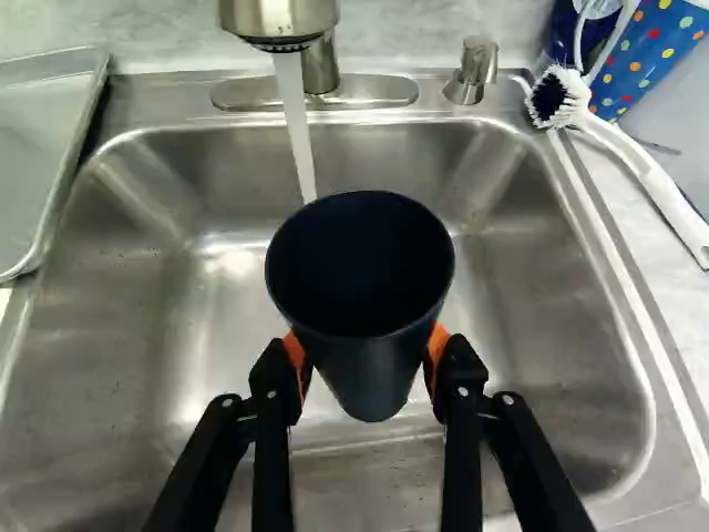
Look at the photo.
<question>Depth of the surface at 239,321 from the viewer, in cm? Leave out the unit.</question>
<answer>42.8</answer>
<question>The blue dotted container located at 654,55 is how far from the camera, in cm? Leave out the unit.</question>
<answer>25.8</answer>
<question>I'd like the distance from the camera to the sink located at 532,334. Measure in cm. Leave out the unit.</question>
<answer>35.3</answer>
